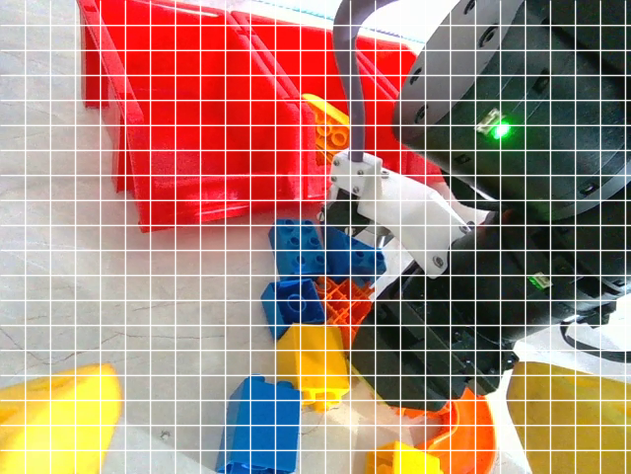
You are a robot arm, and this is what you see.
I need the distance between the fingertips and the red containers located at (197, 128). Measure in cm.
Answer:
29.7
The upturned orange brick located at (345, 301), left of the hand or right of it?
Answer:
right
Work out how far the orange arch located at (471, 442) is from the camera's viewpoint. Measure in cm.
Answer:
24.8
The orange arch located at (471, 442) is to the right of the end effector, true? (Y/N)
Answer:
Y
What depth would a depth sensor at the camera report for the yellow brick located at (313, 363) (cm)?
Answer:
21.6
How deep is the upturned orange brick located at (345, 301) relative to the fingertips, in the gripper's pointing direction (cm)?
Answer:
15.2
